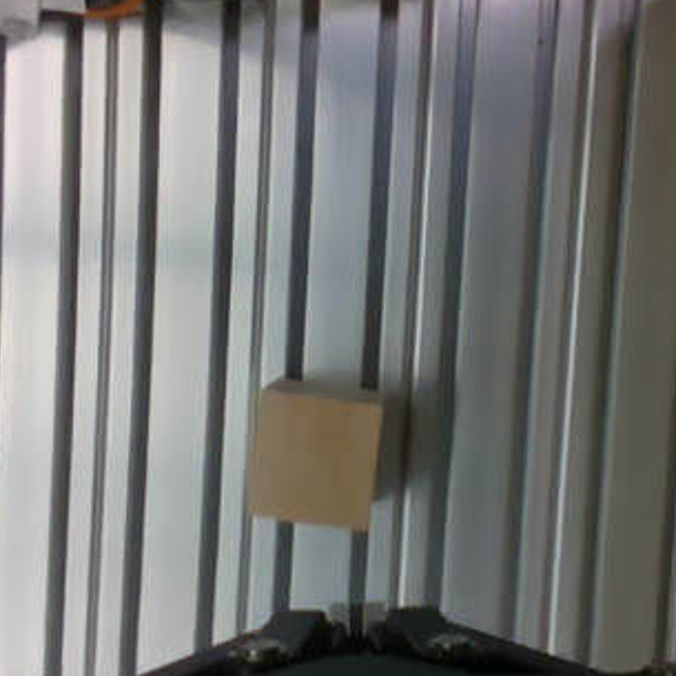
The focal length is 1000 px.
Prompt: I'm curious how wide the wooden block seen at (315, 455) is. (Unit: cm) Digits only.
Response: 5.7

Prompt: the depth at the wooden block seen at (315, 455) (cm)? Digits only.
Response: 46.2

